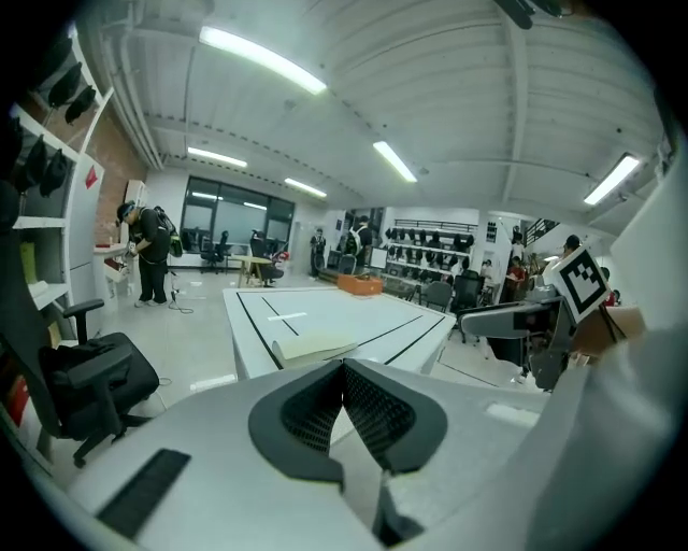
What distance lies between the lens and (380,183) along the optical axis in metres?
3.65

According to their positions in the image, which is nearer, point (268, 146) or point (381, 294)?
point (381, 294)

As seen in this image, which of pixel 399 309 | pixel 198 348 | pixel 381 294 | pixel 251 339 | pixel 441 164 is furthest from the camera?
pixel 441 164

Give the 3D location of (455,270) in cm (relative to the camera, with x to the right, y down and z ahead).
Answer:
(223.8, -11.7, 285.1)

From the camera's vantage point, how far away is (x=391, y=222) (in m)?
5.23

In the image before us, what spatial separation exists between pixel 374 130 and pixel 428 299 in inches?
115.88

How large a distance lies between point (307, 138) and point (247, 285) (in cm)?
270.9

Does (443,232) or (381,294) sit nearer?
(381,294)

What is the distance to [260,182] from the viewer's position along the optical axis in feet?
13.71

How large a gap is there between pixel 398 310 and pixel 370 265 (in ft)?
9.13

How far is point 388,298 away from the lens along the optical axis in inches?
32.99

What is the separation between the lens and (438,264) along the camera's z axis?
3077mm

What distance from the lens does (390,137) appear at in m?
1.97

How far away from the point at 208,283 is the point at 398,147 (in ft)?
14.45

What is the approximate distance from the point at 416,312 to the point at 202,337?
1950 millimetres

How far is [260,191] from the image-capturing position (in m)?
4.24

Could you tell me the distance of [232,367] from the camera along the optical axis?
3.638 feet

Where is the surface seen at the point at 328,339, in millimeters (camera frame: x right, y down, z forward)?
(-29, 125, 307)

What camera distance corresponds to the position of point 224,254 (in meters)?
3.70

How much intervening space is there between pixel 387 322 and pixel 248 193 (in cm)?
539.6

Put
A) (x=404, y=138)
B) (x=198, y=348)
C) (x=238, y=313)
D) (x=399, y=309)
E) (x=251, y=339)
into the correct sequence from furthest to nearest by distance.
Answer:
(x=404, y=138) → (x=198, y=348) → (x=399, y=309) → (x=238, y=313) → (x=251, y=339)

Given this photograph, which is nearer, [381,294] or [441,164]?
[381,294]

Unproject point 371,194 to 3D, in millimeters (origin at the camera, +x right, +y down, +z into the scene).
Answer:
(848, -2456, 4483)
